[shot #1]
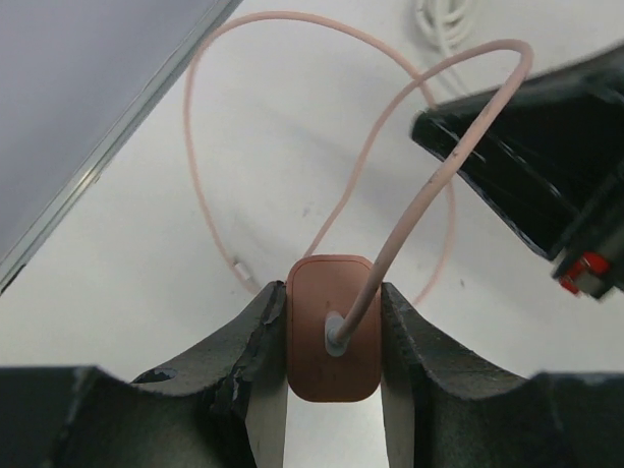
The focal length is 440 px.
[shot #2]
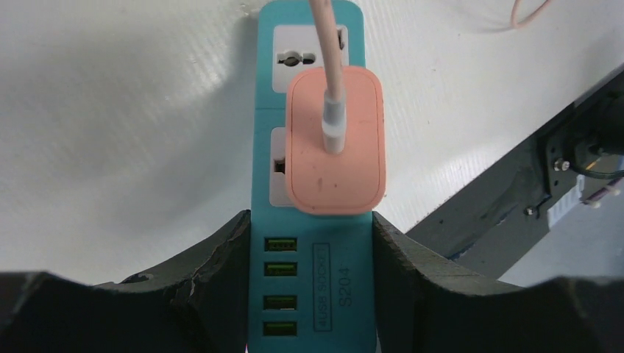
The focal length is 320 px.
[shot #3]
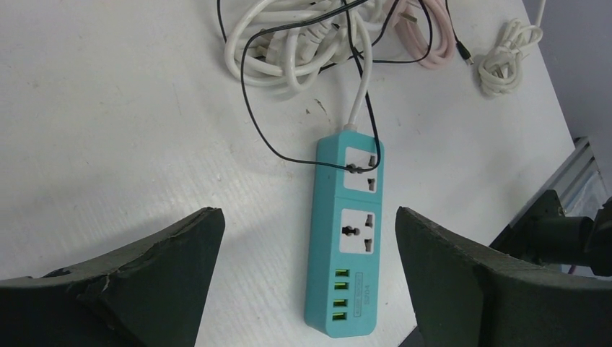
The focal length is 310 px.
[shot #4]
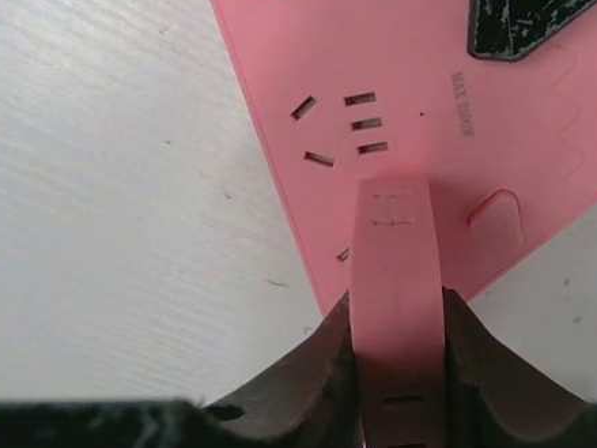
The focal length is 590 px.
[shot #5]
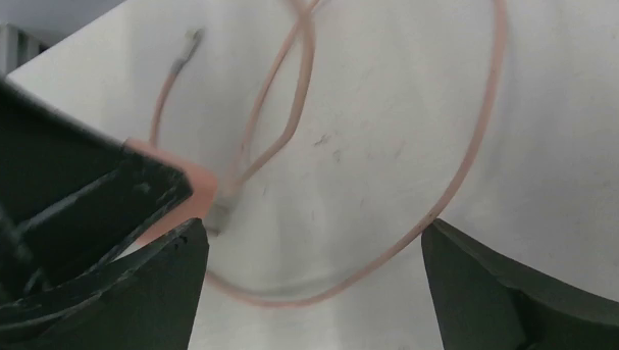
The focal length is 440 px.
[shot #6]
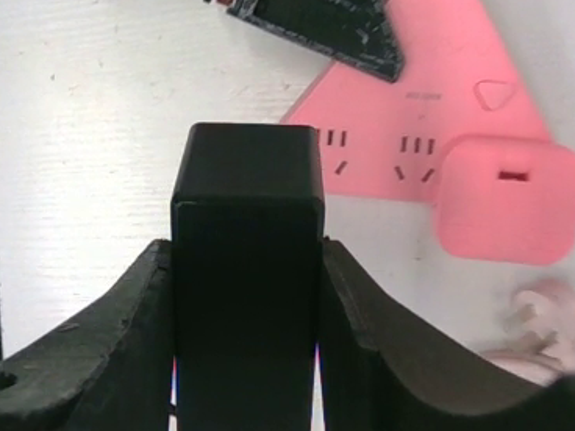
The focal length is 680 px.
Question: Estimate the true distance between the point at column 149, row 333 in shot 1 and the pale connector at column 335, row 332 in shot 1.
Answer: approximately 10.7 inches

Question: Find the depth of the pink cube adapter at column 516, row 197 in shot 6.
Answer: approximately 12.4 inches

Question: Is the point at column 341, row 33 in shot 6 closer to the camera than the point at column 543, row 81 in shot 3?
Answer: yep

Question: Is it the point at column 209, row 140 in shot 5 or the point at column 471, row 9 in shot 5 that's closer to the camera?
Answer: the point at column 471, row 9 in shot 5

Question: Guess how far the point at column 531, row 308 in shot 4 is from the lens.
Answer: approximately 8.0 inches

